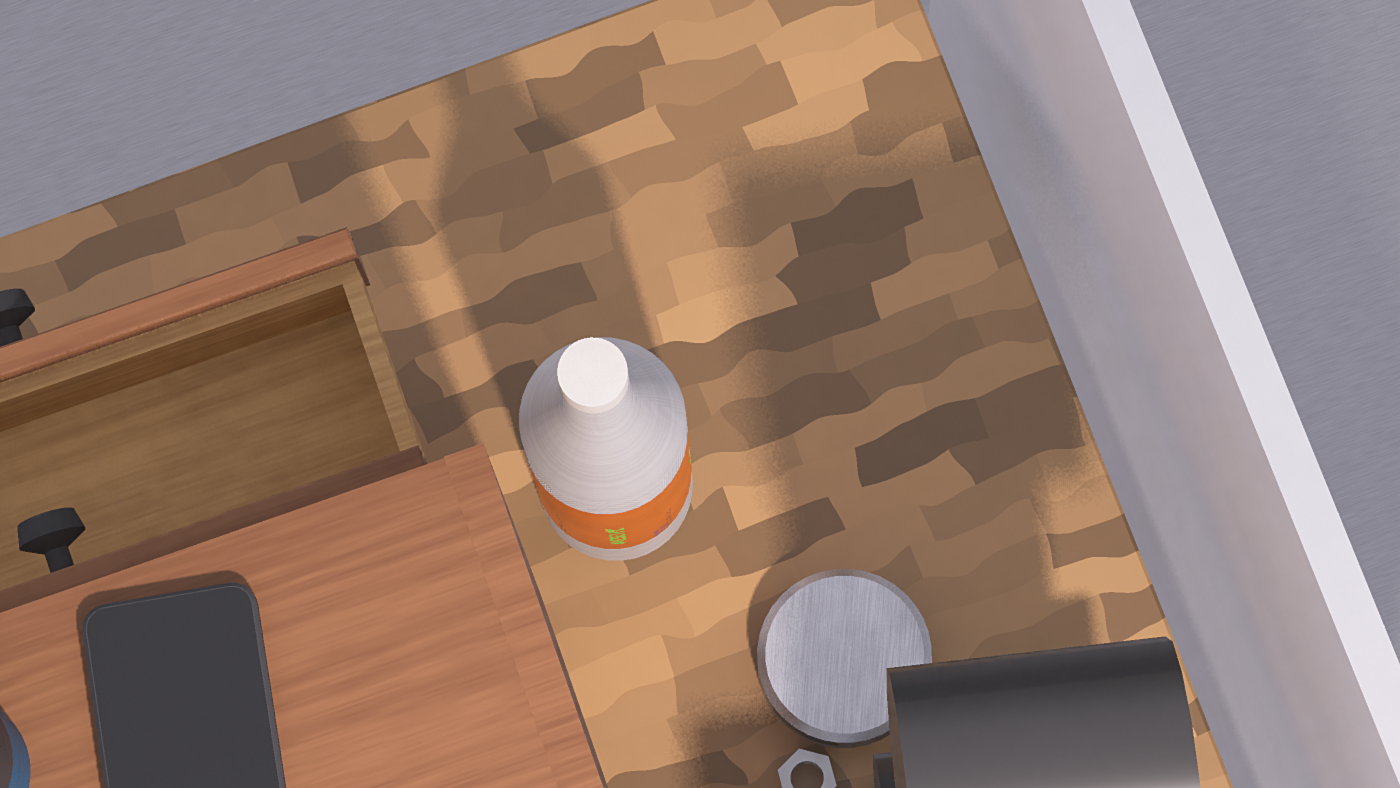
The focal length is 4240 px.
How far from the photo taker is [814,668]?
80.81 inches

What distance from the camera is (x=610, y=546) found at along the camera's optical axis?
2051mm

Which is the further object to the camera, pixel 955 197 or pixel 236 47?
pixel 236 47

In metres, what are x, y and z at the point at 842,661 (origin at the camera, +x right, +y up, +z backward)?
(0.069, -0.130, -2.053)

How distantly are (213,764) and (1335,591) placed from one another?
1.736 ft

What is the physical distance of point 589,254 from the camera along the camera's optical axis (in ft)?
6.98

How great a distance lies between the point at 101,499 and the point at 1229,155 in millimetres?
1133

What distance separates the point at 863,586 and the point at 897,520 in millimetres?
55

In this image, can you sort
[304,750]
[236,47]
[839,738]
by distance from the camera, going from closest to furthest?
[304,750]
[839,738]
[236,47]

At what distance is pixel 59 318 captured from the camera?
6.972 feet

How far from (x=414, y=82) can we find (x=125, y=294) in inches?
26.74

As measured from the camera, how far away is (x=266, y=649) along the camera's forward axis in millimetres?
1642

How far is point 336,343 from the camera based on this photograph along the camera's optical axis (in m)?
1.84

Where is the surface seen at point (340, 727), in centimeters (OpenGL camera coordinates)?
(-13.9, -12.9, -163.6)

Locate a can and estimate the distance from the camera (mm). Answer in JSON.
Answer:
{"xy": [838, 655], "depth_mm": 2054}

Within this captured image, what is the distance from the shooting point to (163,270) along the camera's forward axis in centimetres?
212.9

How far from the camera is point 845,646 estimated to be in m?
2.05

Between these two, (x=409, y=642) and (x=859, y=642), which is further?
(x=859, y=642)
